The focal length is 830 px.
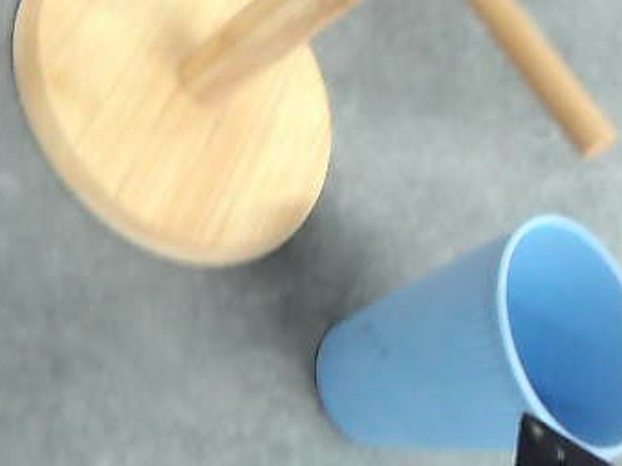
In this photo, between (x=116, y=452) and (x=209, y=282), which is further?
(x=209, y=282)

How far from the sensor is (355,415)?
1.115ft

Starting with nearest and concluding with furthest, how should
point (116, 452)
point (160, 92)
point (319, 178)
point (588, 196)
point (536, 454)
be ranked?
point (536, 454)
point (116, 452)
point (160, 92)
point (319, 178)
point (588, 196)

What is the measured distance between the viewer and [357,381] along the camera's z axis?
333 mm

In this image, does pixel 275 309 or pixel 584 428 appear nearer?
pixel 584 428

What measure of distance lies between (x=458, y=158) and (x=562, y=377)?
0.17 metres

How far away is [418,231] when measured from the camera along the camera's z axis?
43.2 cm

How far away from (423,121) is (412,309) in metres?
0.18

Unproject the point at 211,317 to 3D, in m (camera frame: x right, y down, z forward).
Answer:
(-0.040, 0.034, 0.334)

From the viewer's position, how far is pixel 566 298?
1.098 feet

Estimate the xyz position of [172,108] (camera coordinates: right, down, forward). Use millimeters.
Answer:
(-56, -51, 337)

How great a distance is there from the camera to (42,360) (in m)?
0.28

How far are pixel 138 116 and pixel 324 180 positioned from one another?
0.323 ft

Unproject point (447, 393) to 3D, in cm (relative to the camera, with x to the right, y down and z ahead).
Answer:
(4.6, 5.5, 28.8)

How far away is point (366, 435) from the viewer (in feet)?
1.14

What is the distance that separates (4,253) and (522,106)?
351mm

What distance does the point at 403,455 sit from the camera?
14.80 inches

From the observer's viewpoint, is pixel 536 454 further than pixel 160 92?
No

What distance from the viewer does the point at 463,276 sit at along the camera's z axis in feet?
0.97

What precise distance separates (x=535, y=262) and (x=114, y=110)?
17.2 cm

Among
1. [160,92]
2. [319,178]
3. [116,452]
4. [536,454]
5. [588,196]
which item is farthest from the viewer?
[588,196]

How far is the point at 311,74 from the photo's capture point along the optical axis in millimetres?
398

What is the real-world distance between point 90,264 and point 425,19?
27.5cm
